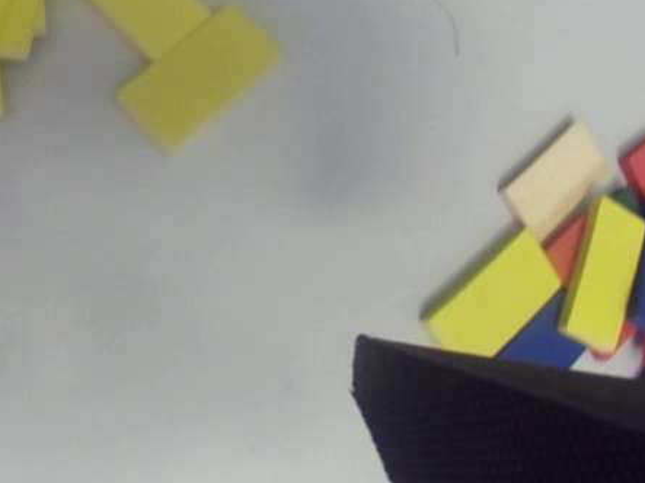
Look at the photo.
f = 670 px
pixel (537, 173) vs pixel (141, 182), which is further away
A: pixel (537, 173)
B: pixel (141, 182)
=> A
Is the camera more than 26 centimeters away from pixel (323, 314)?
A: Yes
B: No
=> B
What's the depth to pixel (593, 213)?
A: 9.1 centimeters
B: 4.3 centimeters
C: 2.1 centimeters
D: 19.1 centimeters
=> D
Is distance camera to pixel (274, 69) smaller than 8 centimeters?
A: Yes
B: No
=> B
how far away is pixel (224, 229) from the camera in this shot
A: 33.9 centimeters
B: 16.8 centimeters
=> B
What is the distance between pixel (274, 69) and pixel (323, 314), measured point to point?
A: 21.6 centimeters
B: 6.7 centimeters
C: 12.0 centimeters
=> B
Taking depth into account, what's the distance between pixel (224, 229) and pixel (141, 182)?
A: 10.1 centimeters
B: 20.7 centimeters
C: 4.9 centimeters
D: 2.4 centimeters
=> D
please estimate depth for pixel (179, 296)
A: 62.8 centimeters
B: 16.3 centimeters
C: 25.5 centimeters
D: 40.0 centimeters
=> B
